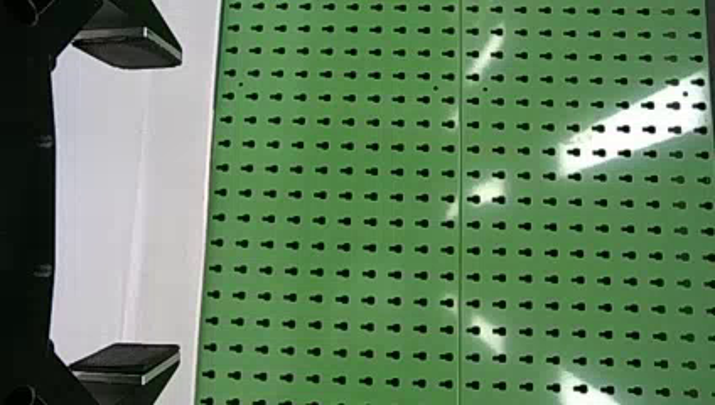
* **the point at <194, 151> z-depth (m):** 0.669
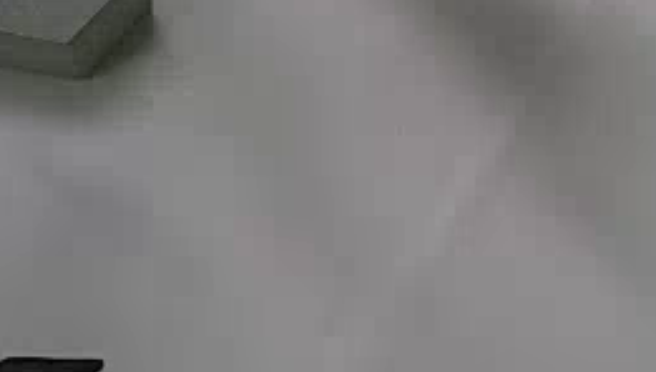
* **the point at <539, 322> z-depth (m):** 0.342
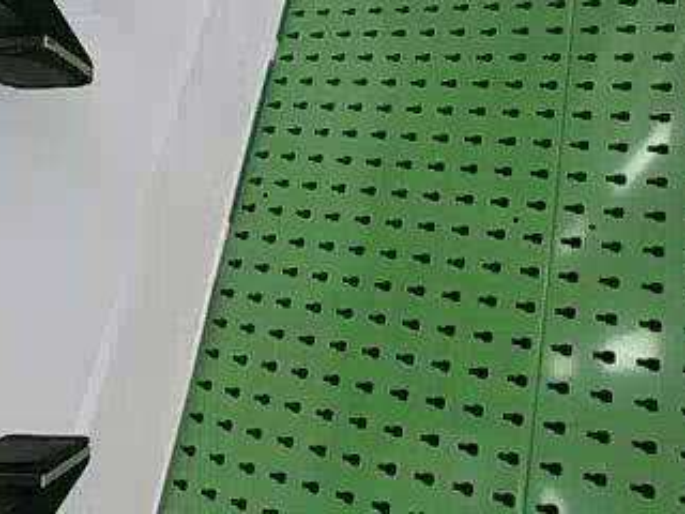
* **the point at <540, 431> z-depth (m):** 0.592
